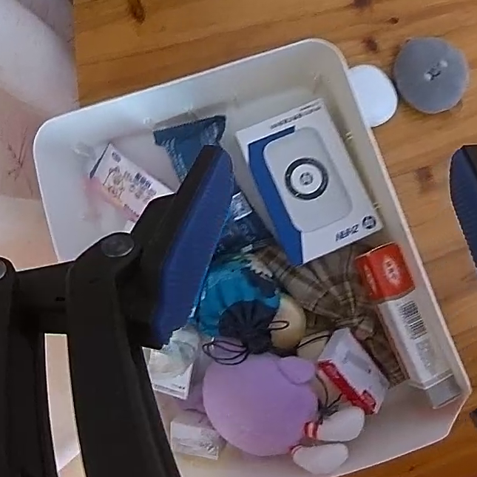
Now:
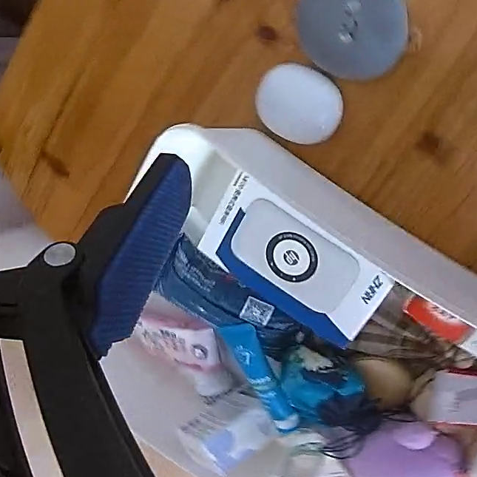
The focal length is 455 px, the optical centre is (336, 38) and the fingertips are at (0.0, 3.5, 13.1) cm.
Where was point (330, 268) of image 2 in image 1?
[329, 200]
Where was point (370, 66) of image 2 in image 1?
[427, 103]
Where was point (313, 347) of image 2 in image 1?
[260, 259]
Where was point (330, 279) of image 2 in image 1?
[324, 208]
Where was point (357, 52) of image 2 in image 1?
[427, 90]
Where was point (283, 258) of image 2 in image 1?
[299, 176]
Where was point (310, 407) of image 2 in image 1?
[223, 305]
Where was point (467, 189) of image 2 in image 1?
[436, 213]
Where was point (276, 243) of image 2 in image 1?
[301, 163]
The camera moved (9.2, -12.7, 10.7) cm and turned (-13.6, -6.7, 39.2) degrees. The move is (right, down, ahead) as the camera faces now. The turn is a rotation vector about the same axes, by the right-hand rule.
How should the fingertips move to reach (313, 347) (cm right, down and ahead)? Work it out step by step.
Match in image 1: (260, 259)
Lens distortion: too large to triangulate
Depth by eye ≈ 26.0 cm
Right of the camera ≈ -1.6 cm
Down from the camera ≈ 21.2 cm
Offset = (right, down, depth) - fingertips = (-1.6, 21.2, 26.0) - (0.0, 3.5, 13.1) = (-1.6, 17.7, 12.9) cm
Between the fingers? no
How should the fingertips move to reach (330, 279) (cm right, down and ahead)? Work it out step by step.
Match in image 1: (324, 208)
Lens distortion: too large to triangulate
Depth by eye ≈ 24.6 cm
Right of the camera ≈ -0.3 cm
Down from the camera ≈ 14.4 cm
Offset = (right, down, depth) - fingertips = (-0.3, 14.4, 24.6) - (0.0, 3.5, 13.1) = (-0.3, 10.9, 11.5) cm
Between the fingers? no
